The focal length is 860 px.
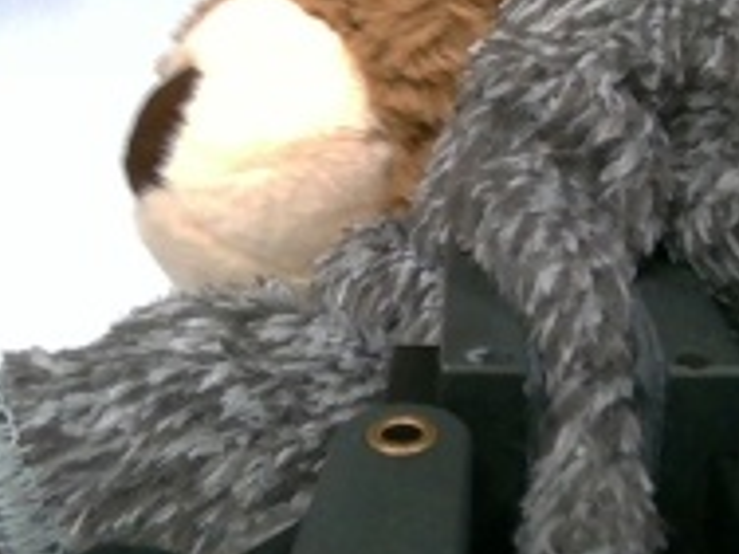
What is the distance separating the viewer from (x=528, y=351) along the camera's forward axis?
79mm

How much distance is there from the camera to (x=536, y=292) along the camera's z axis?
8.2cm

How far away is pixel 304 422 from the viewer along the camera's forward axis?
8.8cm

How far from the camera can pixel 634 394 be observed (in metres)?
0.077

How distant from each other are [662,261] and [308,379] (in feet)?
0.129

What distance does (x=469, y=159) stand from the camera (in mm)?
93

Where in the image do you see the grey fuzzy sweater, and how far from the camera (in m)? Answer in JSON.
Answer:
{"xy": [623, 253], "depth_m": 0.086}

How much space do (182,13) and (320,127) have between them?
16.8 cm

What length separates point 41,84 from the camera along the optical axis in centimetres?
29.3

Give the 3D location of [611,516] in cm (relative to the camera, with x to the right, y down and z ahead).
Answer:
(2.0, 2.0, 7.0)

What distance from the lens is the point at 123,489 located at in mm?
81

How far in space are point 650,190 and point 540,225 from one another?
0.013m

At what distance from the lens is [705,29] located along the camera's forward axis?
0.296 feet

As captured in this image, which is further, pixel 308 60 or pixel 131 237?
pixel 131 237

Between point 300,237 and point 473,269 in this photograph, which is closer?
point 473,269

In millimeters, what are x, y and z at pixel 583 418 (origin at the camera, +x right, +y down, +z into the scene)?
(19, 13, 75)

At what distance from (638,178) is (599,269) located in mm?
12

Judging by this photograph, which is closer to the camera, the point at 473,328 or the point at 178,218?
the point at 473,328
